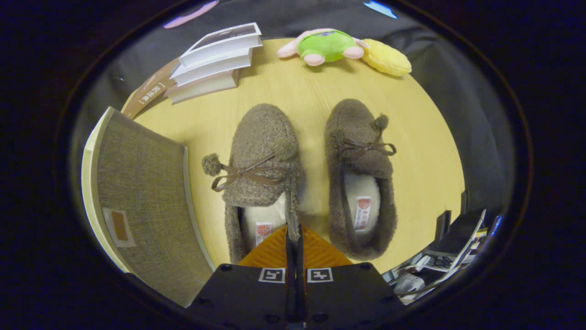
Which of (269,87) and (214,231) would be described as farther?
(269,87)

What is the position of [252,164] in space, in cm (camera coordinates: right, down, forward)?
(-3.9, -0.6, 13.1)

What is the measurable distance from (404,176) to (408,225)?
109 millimetres

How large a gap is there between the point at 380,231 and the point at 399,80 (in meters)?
0.498

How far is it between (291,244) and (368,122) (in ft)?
0.583

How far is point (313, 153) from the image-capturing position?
22.0 cm

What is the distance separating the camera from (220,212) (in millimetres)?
191

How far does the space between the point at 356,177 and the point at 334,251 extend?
9.4cm

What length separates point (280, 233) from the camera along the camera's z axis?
12.1 cm

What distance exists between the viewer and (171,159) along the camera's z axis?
0.161 m

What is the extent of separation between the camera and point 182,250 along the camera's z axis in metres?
0.125

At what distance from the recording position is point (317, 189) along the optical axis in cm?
20.9

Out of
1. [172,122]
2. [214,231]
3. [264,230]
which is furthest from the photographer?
[172,122]

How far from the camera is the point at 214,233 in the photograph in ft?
0.600

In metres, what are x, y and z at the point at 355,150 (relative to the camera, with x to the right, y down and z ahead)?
(0.061, -0.025, 0.145)

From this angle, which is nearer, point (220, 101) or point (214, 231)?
point (214, 231)

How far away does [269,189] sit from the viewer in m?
0.124

